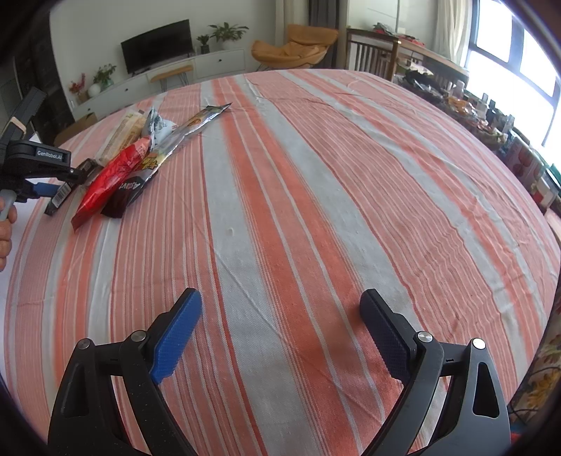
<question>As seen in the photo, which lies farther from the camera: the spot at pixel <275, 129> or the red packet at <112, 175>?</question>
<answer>spot at pixel <275, 129></answer>
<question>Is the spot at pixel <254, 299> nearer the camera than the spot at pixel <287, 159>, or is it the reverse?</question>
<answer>spot at pixel <254, 299></answer>
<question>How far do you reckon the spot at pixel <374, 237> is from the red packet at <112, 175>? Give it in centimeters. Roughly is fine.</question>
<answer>24</answer>
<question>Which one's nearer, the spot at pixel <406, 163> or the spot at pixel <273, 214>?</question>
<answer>spot at pixel <273, 214></answer>
